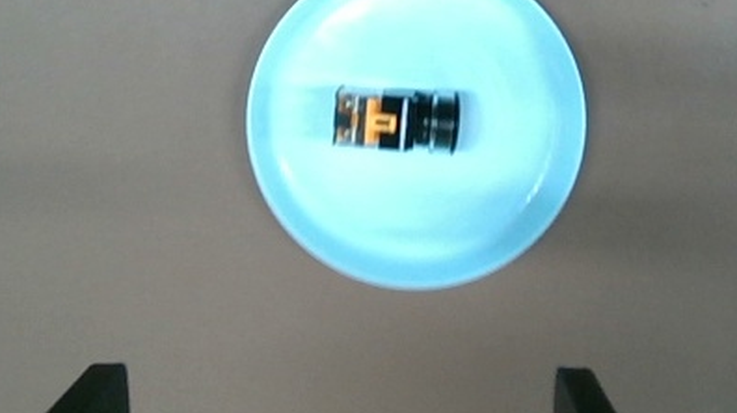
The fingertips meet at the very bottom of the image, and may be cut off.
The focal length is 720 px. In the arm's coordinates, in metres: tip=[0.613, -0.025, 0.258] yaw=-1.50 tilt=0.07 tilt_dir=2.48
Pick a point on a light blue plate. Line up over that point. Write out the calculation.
Light blue plate: at (415, 218)
Going straight down, the gripper lands at: (390, 181)
Gap right in the image ≈ 0.013 m
Gap up in the image ≈ -0.022 m
Image right, in the arm's axes = (cos(yaw), sin(yaw)) = (cos(-1.50), sin(-1.50)) = (0.071, -0.997)
Image up, in the arm's axes = (-sin(yaw), cos(yaw)) = (0.997, 0.071)
Move = gap right × image right + gap up × image up = 0.013 × (0.071, -0.997) + (-0.022) × (0.997, 0.071) = (-0.021, -0.015) m
Goal = tip + move = (0.613, -0.025) + (-0.021, -0.015) = (0.592, -0.040) m
Length of the move = √((-0.021)² + (-0.015)²) = 0.026 m
Lined up already (within 0.02 m)? 0.026 ≥ 0.02, so no
